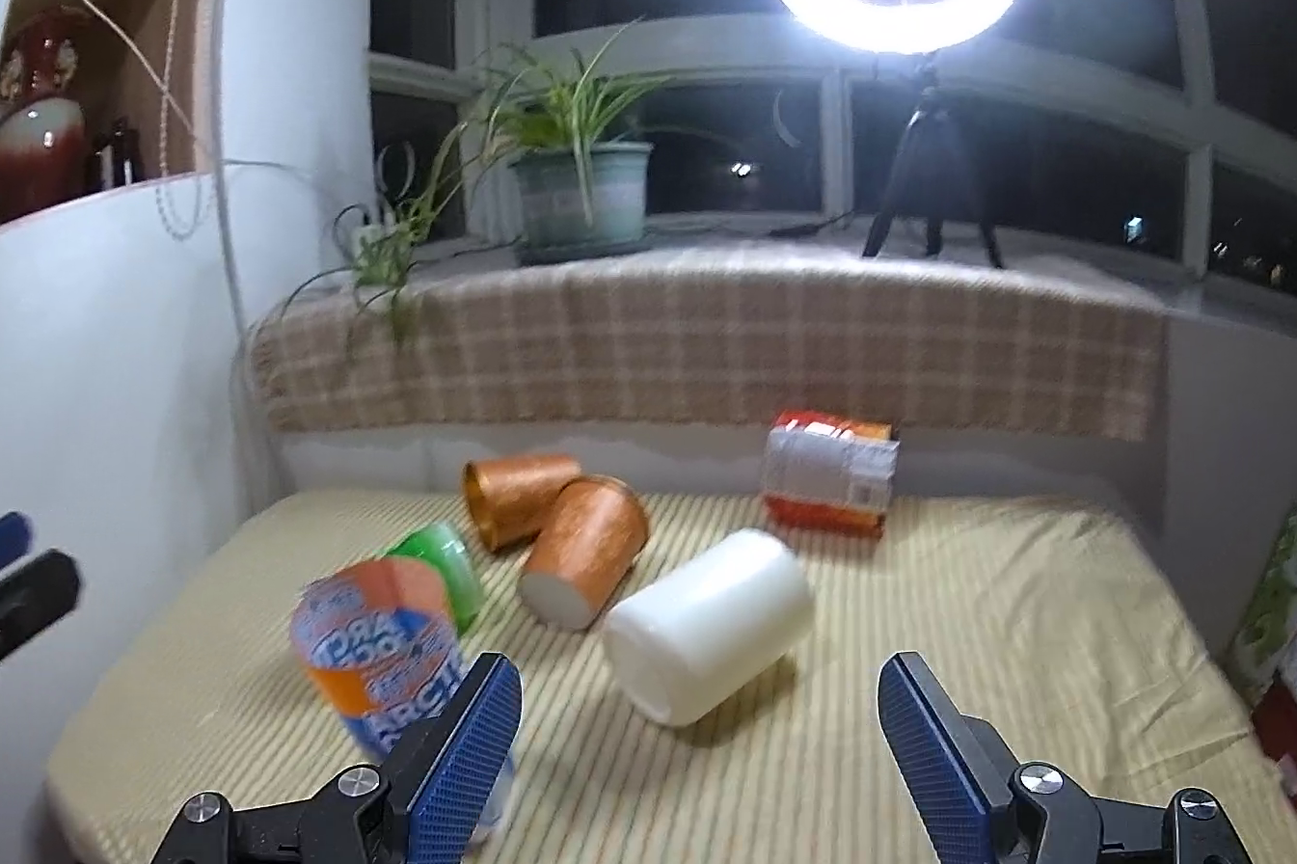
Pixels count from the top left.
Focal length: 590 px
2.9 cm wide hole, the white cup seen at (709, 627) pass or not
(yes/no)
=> no
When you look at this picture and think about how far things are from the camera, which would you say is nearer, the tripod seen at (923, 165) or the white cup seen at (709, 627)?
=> white cup
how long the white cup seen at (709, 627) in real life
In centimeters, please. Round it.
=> 11
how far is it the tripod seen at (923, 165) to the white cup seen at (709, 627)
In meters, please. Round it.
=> 0.44
